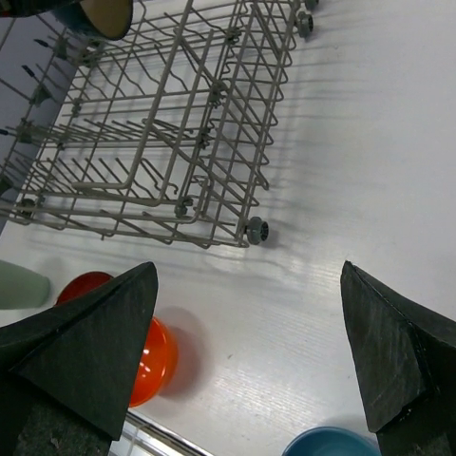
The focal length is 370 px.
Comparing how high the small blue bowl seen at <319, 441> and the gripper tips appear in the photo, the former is lower.
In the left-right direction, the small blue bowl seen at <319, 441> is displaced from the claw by 65 millimetres to the right.
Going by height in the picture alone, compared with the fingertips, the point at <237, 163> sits higher.
